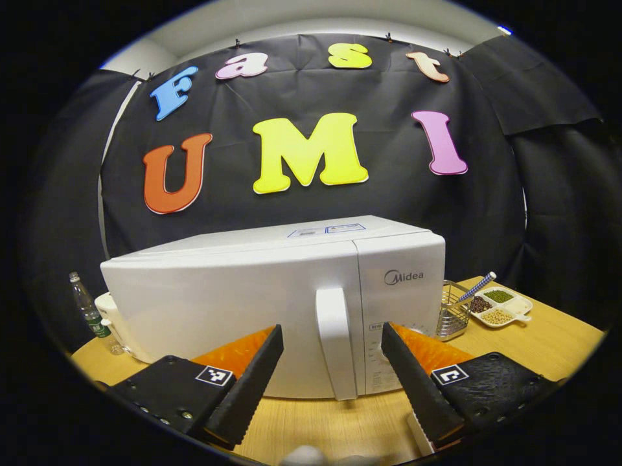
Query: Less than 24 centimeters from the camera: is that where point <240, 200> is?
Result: No
